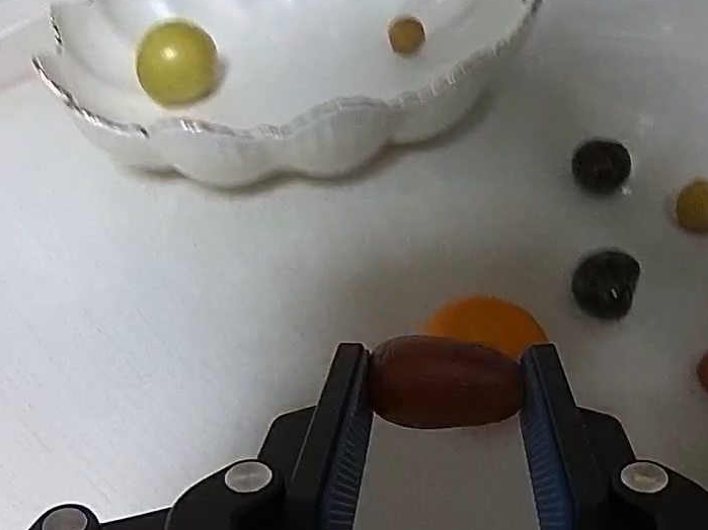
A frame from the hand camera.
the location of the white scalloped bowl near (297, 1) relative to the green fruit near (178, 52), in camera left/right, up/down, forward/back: 4 centimetres right, 6 centimetres up and 11 centimetres forward
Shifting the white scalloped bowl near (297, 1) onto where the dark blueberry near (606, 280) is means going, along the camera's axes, 17 centimetres right, 17 centimetres down and 19 centimetres back.
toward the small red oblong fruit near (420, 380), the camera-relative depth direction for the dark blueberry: closer
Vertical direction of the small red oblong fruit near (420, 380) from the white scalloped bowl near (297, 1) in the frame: down
